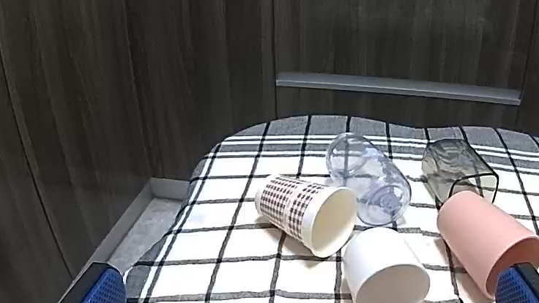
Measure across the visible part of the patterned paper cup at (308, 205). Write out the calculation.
True span ~ 6.2 cm
Endpoints: (288, 235), (324, 184)
Apparent span = sqrt((324 - 288)**2 + (235 - 184)**2) = 62 px
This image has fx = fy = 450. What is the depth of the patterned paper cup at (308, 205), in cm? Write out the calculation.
Depth = focal length * true span / apparent span = 450 * 6.2 / 62 = 45.0 cm
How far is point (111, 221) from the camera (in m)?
1.063
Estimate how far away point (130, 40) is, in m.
1.081
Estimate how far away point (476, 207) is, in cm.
42.6
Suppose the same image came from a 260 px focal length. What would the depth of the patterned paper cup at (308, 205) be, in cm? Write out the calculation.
Depth = focal length * true span / apparent span = 260 * 6.2 / 62 = 26.0 cm
